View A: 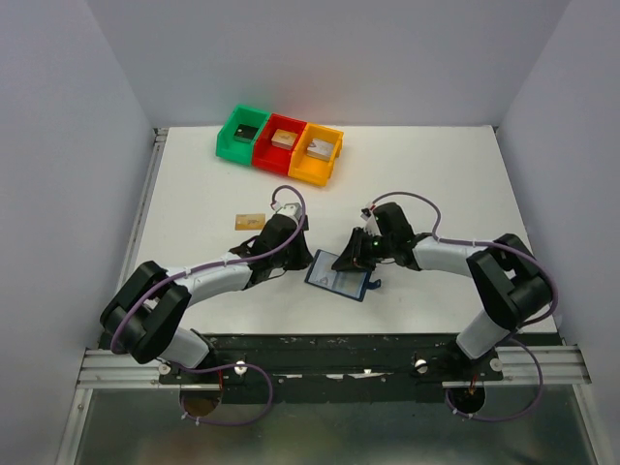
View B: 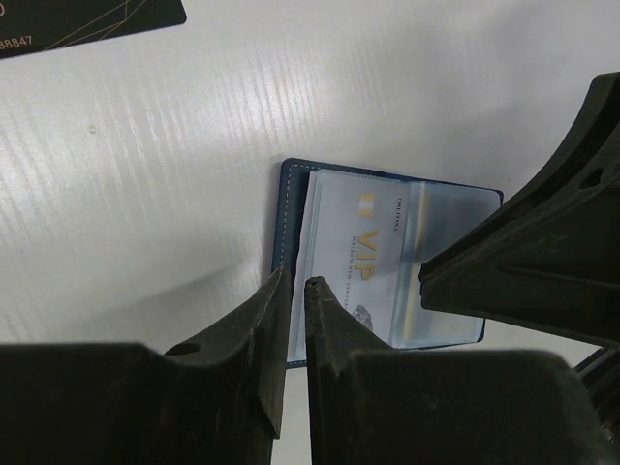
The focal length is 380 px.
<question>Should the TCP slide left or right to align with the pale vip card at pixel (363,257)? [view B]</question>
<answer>Right</answer>
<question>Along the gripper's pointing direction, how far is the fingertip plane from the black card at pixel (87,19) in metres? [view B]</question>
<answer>0.072 m</answer>
